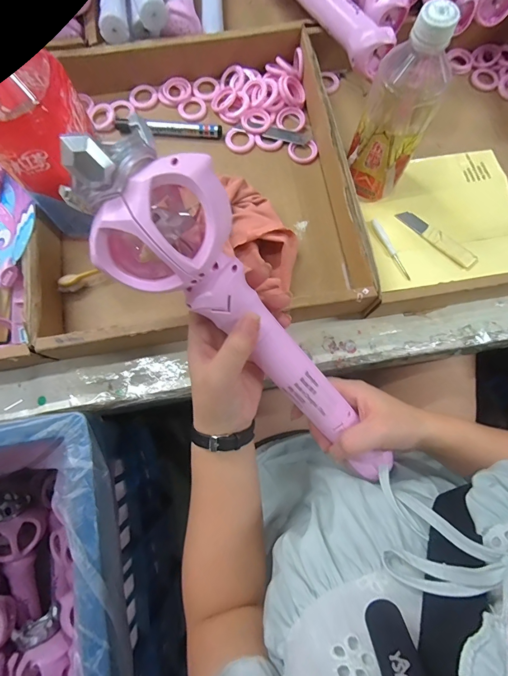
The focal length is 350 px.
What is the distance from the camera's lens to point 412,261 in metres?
0.416

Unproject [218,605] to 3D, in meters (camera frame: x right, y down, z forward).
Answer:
(-0.030, 0.230, 0.301)

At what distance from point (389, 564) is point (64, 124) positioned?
0.414m

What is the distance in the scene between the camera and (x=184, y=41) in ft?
1.432

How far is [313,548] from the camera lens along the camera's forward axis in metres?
0.253

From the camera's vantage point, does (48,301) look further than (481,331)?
No

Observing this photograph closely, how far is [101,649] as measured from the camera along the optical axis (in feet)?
1.019

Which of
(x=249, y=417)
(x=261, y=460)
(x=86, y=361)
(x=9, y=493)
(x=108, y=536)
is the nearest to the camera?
(x=249, y=417)

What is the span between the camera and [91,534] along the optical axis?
1.078 ft

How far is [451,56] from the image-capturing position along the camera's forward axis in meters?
0.488

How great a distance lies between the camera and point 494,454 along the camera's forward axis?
326 mm

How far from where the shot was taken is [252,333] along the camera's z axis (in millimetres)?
254

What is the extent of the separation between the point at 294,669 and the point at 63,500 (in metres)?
0.249

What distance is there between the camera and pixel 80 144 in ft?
0.618

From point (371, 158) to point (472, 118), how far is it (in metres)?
0.211

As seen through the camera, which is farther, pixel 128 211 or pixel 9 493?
pixel 9 493

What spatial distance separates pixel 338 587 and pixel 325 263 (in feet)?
1.032

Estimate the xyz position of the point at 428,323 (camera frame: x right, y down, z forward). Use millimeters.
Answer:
(203, -17, 407)

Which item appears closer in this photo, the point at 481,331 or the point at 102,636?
the point at 102,636

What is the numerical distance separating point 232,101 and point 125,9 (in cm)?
16.1

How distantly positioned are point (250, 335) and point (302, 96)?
0.390 meters

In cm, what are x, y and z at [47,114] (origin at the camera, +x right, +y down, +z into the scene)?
(-16.3, -17.6, 27.6)

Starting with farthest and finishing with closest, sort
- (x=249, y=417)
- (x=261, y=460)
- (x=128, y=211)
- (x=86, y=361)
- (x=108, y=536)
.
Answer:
(x=261, y=460) > (x=86, y=361) > (x=108, y=536) > (x=249, y=417) > (x=128, y=211)
